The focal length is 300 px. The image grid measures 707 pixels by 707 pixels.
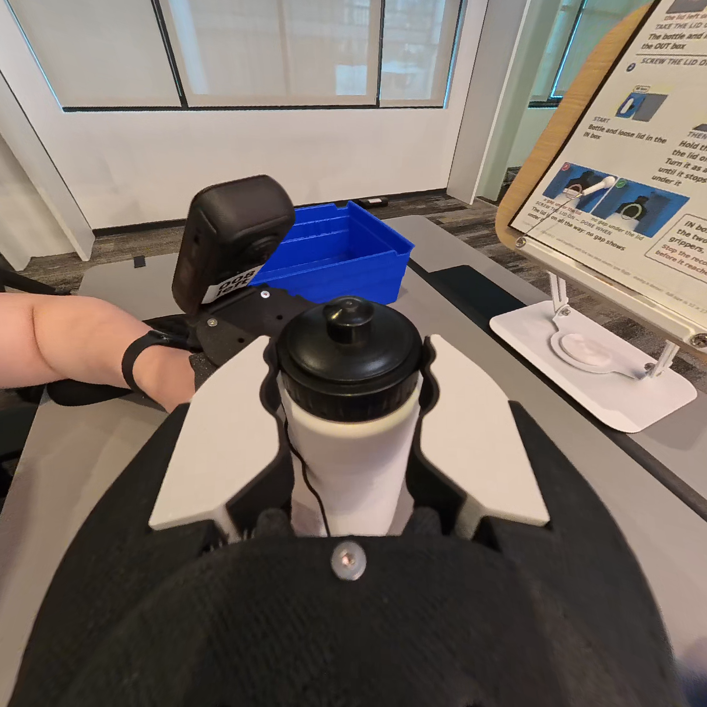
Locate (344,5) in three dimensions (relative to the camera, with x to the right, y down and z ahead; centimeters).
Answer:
(-6.5, -251.0, 213.8)

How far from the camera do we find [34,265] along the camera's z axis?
198.3cm

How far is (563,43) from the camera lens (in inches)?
116.52

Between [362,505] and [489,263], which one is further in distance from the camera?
[489,263]

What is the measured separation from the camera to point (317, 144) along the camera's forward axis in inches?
100.26

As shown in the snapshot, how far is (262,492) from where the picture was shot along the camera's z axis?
6.8 centimetres

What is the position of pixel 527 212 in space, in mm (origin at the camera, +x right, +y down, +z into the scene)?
(216, -175, 368)

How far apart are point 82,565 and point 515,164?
459.2cm

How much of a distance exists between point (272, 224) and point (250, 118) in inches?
111.39

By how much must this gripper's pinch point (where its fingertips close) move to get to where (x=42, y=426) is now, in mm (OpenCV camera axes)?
(-339, 87, 179)

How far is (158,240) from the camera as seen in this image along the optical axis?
2.29m

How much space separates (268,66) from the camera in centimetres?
216.2

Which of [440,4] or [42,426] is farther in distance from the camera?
[440,4]

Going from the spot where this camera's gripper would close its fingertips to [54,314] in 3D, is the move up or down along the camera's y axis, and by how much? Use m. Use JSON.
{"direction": "up", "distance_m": 0.035}

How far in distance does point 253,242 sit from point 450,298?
445 millimetres

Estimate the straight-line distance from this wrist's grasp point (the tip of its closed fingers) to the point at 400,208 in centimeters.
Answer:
321.5

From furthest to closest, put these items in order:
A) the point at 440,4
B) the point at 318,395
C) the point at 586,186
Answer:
the point at 440,4 > the point at 586,186 > the point at 318,395

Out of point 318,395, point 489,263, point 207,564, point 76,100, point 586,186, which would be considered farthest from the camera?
point 76,100

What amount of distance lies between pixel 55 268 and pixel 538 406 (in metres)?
2.79

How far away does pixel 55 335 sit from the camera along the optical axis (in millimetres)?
308

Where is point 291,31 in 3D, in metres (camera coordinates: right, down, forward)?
(-0.442, -2.285, 2.102)

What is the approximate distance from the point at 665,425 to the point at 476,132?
341.1 cm

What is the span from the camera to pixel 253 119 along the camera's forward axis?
7.411ft

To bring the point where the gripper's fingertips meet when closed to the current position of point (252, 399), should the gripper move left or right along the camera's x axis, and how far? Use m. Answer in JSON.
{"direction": "left", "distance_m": 0.029}

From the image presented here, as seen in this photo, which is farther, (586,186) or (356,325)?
(586,186)

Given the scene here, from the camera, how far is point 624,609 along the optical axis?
0.157ft

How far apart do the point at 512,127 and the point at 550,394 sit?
357.4 centimetres
